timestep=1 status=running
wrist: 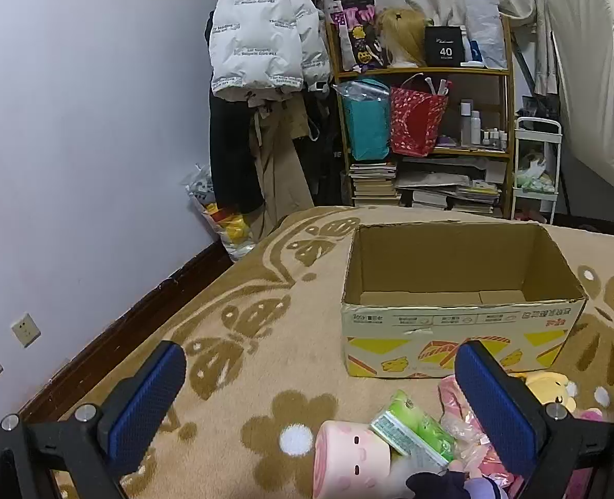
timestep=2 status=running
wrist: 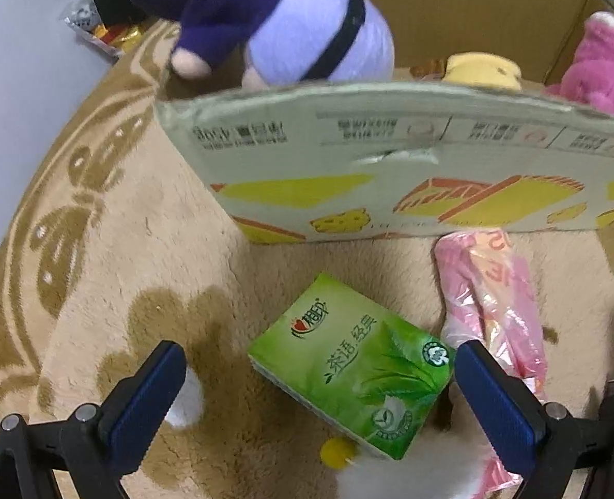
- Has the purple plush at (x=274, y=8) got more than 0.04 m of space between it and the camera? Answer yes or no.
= yes
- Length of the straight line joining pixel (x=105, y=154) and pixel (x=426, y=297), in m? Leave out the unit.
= 0.279
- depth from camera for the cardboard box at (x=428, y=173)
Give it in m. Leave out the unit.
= 0.102
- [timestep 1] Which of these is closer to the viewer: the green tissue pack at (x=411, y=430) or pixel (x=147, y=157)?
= green tissue pack at (x=411, y=430)
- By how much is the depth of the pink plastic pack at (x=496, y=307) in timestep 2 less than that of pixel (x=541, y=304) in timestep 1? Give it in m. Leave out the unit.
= 0.097
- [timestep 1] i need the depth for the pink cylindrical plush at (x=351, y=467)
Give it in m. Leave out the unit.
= 0.191
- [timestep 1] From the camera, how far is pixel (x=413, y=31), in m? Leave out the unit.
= 0.949
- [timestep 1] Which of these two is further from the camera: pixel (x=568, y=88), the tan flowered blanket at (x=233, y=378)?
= pixel (x=568, y=88)
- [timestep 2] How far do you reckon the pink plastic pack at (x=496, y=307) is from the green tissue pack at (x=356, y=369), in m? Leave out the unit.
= 0.071
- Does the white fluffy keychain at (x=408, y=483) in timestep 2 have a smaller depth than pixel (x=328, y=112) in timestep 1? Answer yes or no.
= yes
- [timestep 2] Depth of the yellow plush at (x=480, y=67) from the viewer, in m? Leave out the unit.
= 0.148
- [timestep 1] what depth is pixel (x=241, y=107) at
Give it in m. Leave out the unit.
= 1.102
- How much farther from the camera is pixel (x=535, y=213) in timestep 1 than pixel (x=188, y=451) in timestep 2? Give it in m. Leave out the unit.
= 1.017
